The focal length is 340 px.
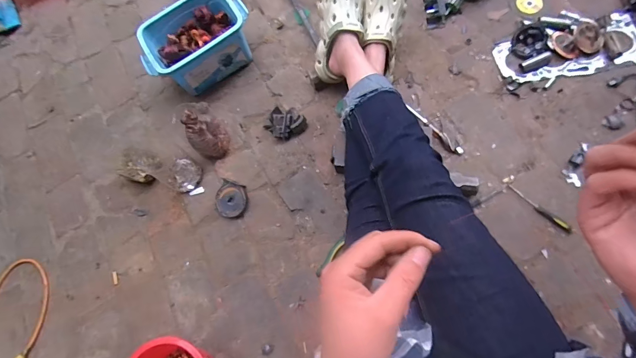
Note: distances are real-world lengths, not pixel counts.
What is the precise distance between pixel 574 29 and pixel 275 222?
2.797ft

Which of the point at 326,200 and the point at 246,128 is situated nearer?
the point at 326,200

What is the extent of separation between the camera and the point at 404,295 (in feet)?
0.800

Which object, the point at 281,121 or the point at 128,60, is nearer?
the point at 281,121

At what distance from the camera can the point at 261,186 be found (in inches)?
35.12

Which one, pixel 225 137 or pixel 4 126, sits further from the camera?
pixel 4 126

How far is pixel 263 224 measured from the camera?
0.853m

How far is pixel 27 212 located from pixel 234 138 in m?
0.619

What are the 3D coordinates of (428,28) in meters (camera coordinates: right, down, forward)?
(0.296, -0.404, 0.925)

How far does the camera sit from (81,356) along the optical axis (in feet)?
2.705

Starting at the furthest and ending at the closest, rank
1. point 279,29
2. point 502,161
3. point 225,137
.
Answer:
point 279,29 > point 225,137 > point 502,161

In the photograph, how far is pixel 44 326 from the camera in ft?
2.791

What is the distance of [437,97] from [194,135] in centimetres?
62.0

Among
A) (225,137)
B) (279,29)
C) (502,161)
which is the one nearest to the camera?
(502,161)

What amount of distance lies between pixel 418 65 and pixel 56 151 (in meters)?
1.045

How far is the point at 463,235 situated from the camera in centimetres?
48.2

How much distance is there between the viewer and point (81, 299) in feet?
2.843

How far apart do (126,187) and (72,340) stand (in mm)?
390

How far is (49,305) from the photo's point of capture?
0.867m

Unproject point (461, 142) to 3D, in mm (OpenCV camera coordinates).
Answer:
(342, -86, 822)

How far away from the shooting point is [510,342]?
40.2cm

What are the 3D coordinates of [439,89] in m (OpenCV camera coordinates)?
(0.311, -0.230, 0.883)

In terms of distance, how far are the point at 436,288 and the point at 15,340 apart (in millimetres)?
1020
